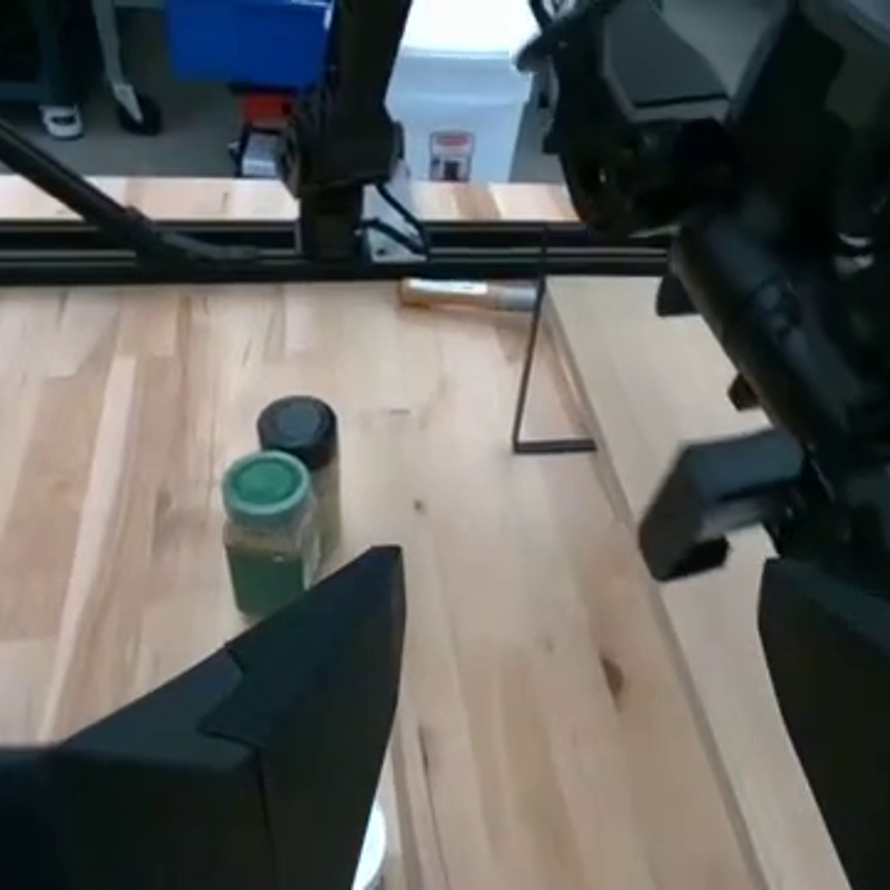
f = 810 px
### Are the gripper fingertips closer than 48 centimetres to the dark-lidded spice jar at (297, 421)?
Yes.

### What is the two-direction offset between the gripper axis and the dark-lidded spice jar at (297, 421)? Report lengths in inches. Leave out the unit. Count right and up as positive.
-5.2, -3.4

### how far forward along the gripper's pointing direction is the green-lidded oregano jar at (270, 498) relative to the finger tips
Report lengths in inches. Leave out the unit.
11.0

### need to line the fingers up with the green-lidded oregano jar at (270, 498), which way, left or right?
left

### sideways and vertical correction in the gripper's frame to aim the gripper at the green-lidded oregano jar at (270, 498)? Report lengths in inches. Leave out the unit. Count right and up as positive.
-5.3, -4.4

